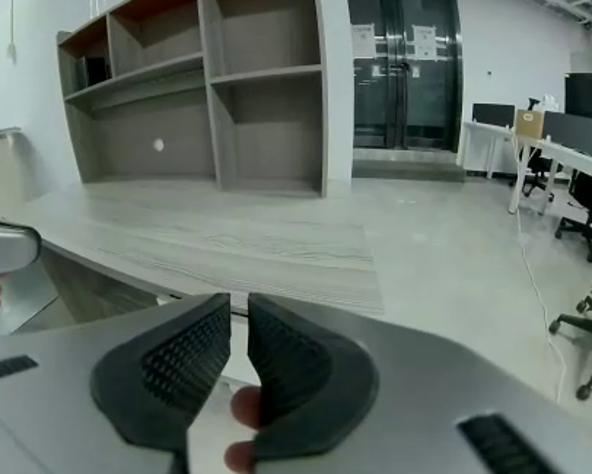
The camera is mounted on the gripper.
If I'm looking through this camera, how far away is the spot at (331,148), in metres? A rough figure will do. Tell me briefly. Somewhere near 0.55 m.
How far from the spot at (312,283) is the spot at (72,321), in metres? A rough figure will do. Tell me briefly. It's about 1.08 m.
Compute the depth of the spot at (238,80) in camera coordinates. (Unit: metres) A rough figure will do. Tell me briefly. The camera is 0.38 m from the spot at (238,80).
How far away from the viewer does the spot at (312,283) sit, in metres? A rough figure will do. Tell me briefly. 0.27 m from the camera.
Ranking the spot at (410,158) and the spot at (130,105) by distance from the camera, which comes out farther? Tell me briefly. It would be the spot at (410,158).
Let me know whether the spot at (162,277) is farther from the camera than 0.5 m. no
